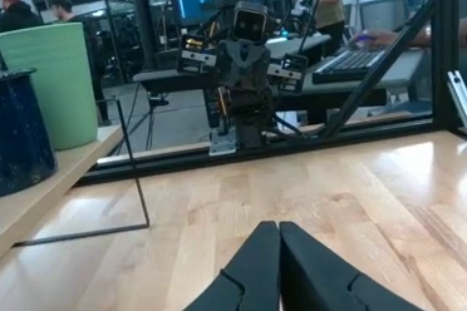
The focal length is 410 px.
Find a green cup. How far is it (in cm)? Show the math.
Pixel: (44, 48)
Edge pixels: (37, 28), (58, 149)
Apparent span = √((58 − 37)² + (149 − 28)²) = 123 px
Physical span ≈ 12.1 cm
Distance = focal length × physical span / apparent span = 410 × 12.1 / 123 = 40.3 cm
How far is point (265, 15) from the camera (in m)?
0.58
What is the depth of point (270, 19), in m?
0.59
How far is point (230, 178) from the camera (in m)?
0.69
